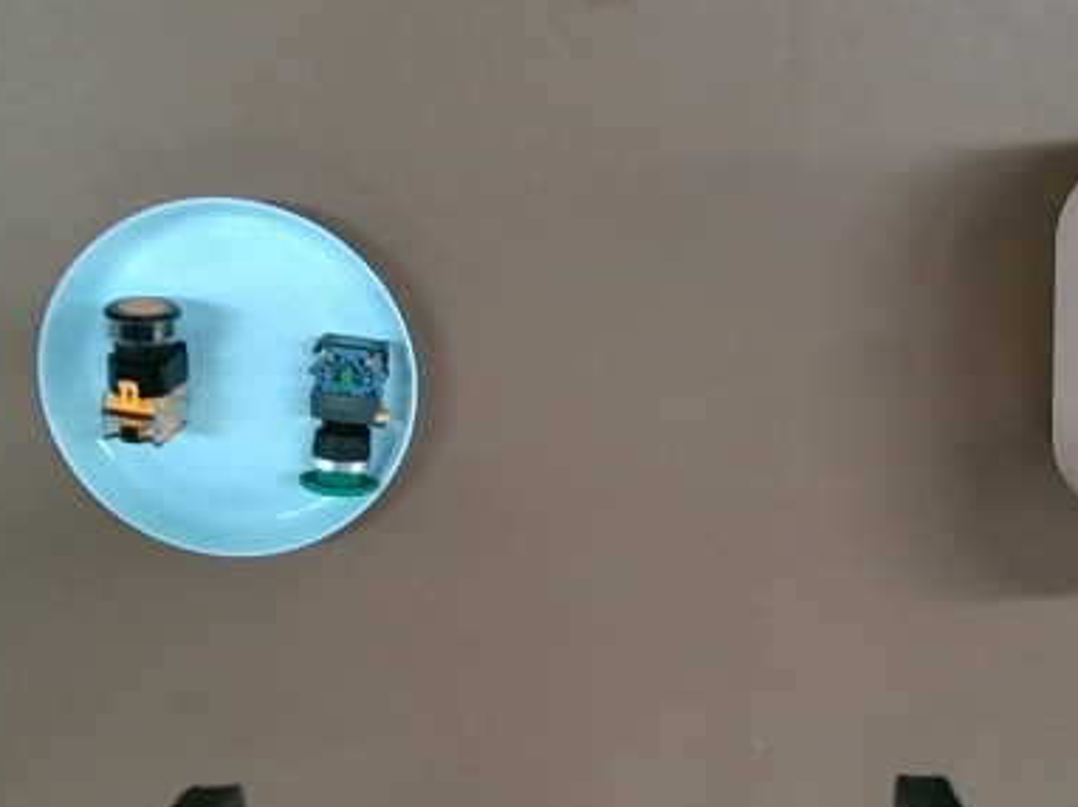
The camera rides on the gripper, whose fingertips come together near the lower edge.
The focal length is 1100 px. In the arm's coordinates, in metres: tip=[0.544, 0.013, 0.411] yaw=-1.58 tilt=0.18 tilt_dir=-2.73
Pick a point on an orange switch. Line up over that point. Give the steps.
Orange switch: at (139, 379)
Going straight down, the gripper lands at: (566, 309)
Gap right in the picture ≈ -0.204 m
Gap up in the picture ≈ -0.019 m
Picture right, in the arm's axes = (cos(yaw), sin(yaw)) = (cos(-1.58), sin(-1.58)) = (-0.009, -1.000)
Picture up, in the arm's axes = (-sin(yaw), cos(yaw)) = (1.000, -0.009)
Move = gap right × picture right + gap up × picture up = -0.204 × (-0.009, -1.000) + (-0.019) × (1.000, -0.009) = (-0.017, 0.204) m
Target = tip + move = (0.544, 0.013) + (-0.017, 0.204) = (0.527, 0.217) m
Length of the move = √((-0.017)² + 0.204²) = 0.205 m
Lined up before moving (within 0.02 m)? 0.205 ≥ 0.02, so no
